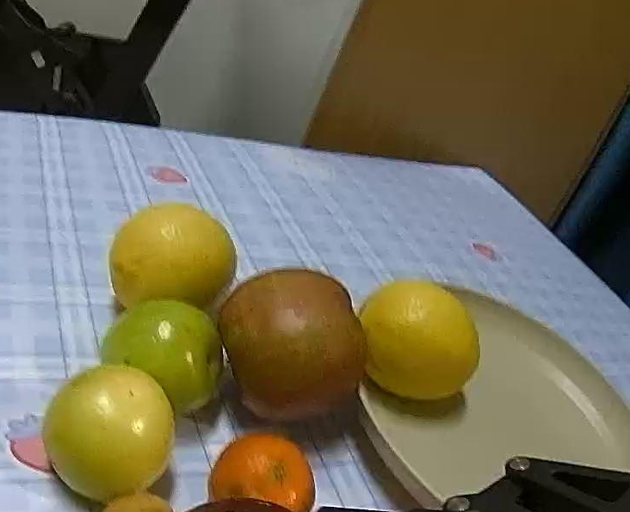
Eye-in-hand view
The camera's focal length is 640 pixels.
From the lens, the spot at pixel column 324, row 27 is about 126.6 centimeters away.
From the lens, the spot at pixel column 79, row 217 is about 34.9 centimeters away.
From the lens, the spot at pixel column 217, row 73 is about 129.2 centimeters away.
From the lens, the spot at pixel column 527, row 289 is about 50.1 centimeters away.
From the lens, the spot at pixel column 611, row 225 is about 73.3 centimeters away.
From the lens, the spot at pixel column 286, row 9 is about 123.8 centimeters away.
In camera coordinates, the spot at pixel column 182, row 244 has a depth of 26.9 centimeters.
